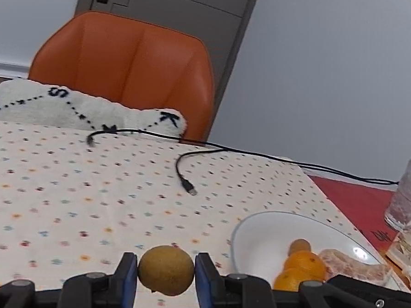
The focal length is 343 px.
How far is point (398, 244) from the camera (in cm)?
41.5
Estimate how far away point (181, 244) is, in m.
0.331
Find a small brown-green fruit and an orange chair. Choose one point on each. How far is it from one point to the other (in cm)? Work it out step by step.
Small brown-green fruit: at (166, 275), depth ~ 14.4 cm
Orange chair: at (125, 66), depth ~ 86.1 cm
Difference across the image ~ 35.9 cm
Depth difference = 86.1 - 14.4 = 71.7 cm
Straight-line distance = sqrt(difference across the image**2 + depth difference**2) = sqrt(35.9**2 + 71.7**2) = 80.2 cm
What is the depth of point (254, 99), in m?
1.573
